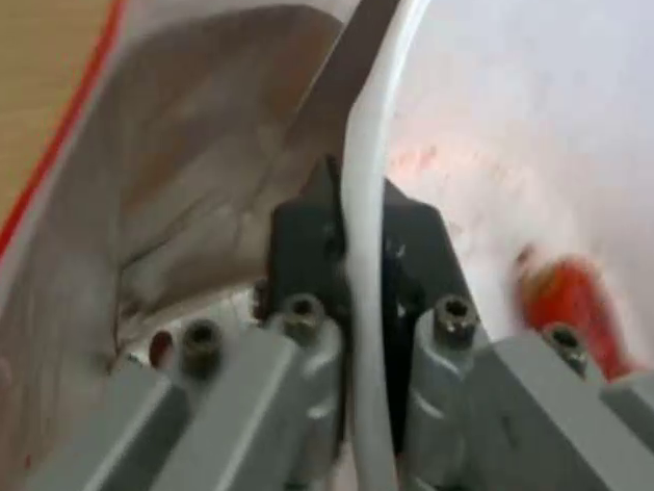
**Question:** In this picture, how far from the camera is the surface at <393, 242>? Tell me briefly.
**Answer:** It's about 116 millimeters away.

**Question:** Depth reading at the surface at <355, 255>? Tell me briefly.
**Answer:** The depth is 115 millimeters.

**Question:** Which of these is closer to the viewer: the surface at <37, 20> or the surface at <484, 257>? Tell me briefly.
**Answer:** The surface at <484, 257> is nearer the lens.

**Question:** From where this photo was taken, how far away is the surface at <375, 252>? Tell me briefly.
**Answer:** About 113 millimeters.

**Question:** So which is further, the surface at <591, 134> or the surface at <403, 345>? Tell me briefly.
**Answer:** That's the surface at <591, 134>.

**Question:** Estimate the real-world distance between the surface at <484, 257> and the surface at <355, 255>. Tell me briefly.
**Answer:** I'd say 112 millimeters.

